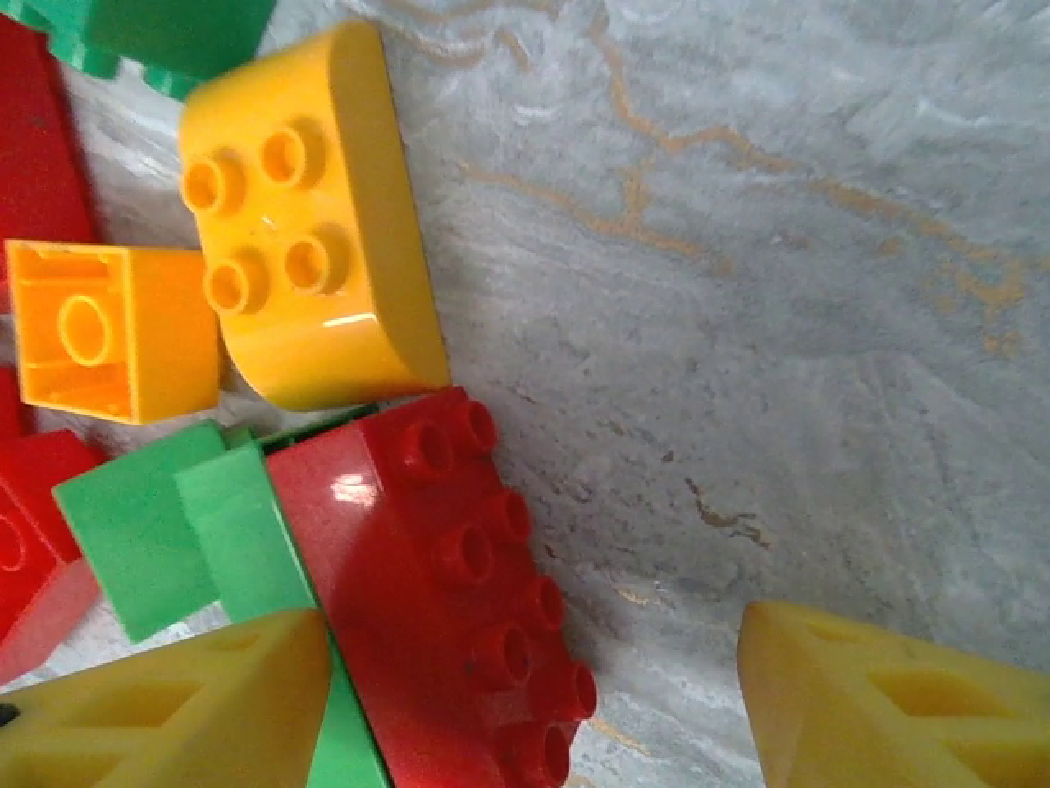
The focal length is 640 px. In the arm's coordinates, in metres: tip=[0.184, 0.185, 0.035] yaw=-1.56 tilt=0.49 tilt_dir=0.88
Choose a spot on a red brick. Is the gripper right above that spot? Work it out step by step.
Red brick: pixel (451, 575)
Spot straight below the gripper: (538, 631)
Gap right in the image ≈ -0.010 m
Gap up in the image ≈ 0.011 m
Image right, in the arm's axes = (cos(yaw), sin(yaw)) = (cos(-1.56), sin(-1.56)) = (0.011, -1.000)
Image up, in the arm's axes = (-sin(yaw), cos(yaw)) = (1.000, 0.011)
Move = gap right · image right + gap up · image up = -0.010 · (0.011, -1.000) + 0.011 · (1.000, 0.011) = (0.011, 0.010) m
Target = tip + move = (0.184, 0.185) + (0.011, 0.010) = (0.195, 0.195) m
Length of the move = √(0.011² + 0.010²) = 0.015 m
Lined up (within 0.02 m)? 0.015 < 0.02, so yes
